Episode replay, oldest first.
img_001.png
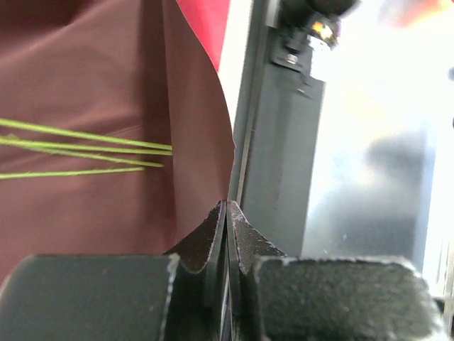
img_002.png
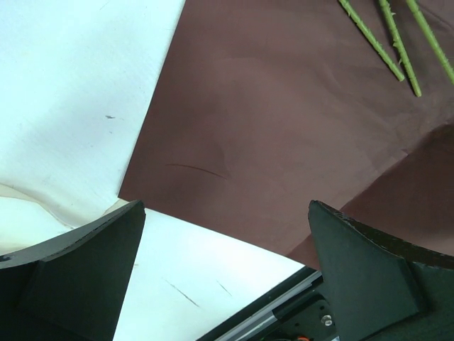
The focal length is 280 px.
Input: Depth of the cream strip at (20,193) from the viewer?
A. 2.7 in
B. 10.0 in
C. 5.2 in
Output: B
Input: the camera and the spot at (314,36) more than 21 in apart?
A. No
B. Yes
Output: A
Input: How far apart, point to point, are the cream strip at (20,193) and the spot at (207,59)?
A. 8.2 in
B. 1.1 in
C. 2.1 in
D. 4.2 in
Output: A
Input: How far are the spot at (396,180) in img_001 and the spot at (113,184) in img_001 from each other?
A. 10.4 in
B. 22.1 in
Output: B
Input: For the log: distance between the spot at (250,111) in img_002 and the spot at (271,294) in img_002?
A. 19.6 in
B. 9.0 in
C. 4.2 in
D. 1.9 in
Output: B
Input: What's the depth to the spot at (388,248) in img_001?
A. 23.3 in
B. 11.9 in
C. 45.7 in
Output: A
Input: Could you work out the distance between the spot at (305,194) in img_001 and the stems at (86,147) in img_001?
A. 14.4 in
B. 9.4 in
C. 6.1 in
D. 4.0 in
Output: A
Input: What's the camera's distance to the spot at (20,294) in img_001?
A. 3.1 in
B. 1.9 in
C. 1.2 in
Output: C
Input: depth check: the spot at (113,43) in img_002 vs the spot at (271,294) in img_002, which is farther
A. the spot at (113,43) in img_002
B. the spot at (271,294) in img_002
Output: B
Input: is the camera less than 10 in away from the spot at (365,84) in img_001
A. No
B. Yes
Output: A
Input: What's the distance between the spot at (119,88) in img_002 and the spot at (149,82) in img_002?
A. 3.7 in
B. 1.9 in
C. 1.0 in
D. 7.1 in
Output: C
